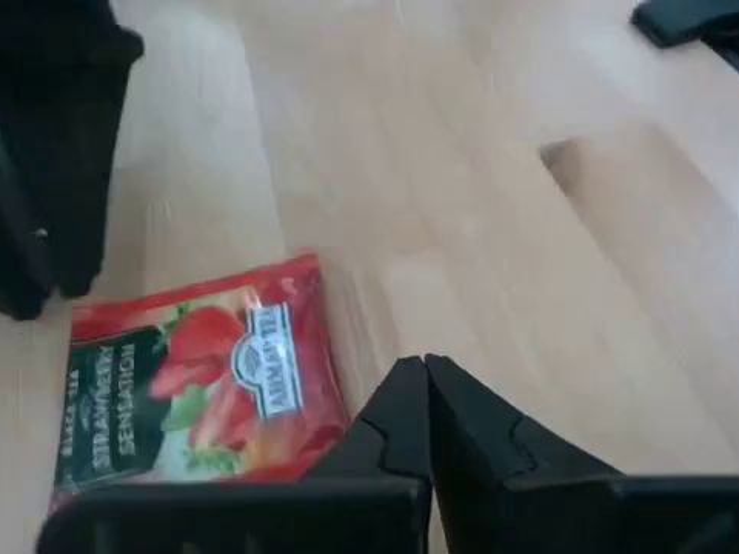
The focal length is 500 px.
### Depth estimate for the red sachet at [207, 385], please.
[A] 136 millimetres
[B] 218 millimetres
A

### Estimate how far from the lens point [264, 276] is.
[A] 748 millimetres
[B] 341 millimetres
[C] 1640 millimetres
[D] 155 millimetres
D

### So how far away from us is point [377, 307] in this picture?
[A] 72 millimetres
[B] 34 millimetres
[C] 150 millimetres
C

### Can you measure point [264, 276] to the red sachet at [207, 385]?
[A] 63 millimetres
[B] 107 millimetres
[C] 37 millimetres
C

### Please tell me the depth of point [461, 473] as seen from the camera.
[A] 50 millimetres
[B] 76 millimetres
B

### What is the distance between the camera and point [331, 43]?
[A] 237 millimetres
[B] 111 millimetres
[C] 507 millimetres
A

